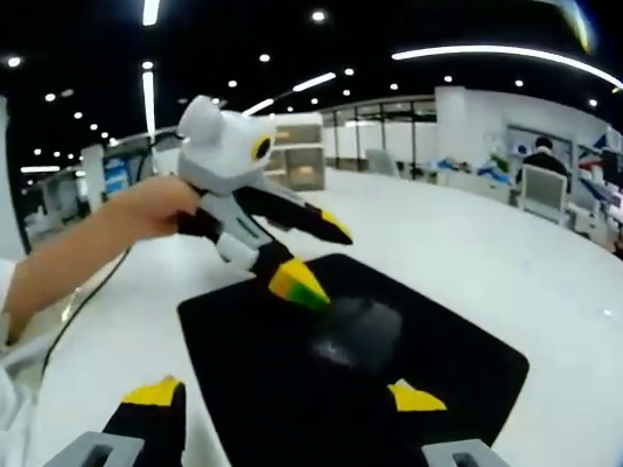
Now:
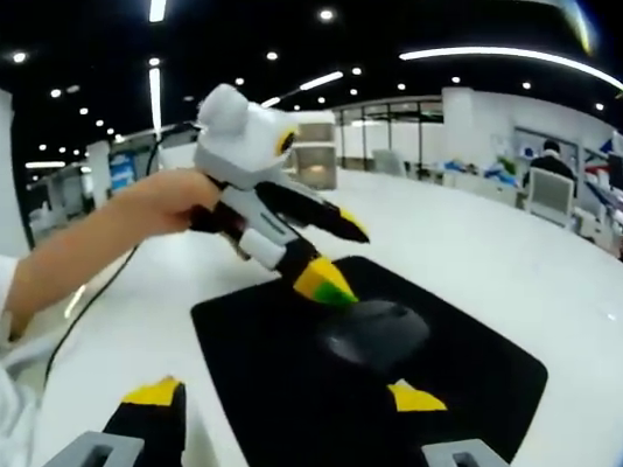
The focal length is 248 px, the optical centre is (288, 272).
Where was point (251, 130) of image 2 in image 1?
[226, 139]
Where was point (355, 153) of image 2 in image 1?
[348, 153]
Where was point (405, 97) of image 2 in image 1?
[398, 97]
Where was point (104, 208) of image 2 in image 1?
[97, 213]
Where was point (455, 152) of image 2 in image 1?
[448, 150]
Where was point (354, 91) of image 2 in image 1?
[346, 92]
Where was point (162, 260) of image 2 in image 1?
[153, 262]
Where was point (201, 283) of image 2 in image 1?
[189, 281]
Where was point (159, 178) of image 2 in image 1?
[145, 185]
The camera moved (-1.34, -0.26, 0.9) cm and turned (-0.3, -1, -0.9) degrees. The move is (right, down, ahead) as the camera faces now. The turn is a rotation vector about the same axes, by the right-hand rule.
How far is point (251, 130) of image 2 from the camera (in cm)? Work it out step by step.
Same point in image 1: (226, 139)
Lens distortion: too large to triangulate
Depth ≈ 15.7 cm
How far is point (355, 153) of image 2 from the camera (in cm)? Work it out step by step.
Same point in image 1: (348, 153)
Lens distortion: too large to triangulate
Depth ≈ 596.0 cm
